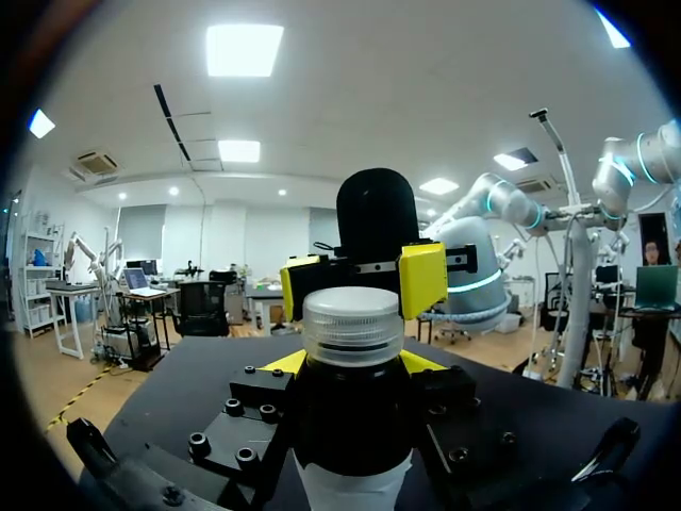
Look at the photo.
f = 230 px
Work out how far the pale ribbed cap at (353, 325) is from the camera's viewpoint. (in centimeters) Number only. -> 7.9
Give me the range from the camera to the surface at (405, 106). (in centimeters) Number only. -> 168.1
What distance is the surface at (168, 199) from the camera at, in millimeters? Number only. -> 3140
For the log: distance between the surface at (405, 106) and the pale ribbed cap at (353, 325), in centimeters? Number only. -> 223.3
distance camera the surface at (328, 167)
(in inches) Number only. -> 118.2
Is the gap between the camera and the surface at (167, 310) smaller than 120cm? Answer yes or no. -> no
